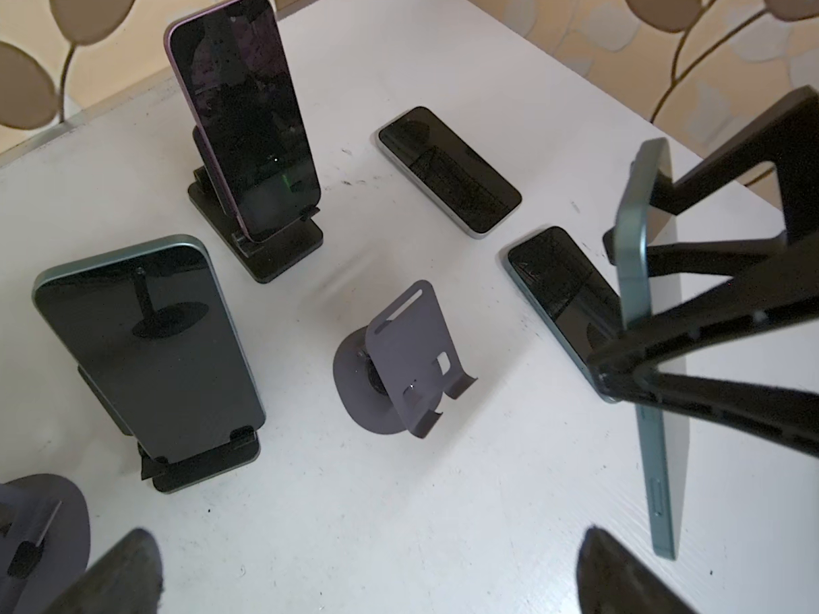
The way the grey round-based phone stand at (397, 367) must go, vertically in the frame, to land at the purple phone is up.
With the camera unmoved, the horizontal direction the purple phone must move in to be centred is right.
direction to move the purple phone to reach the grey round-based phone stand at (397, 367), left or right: right
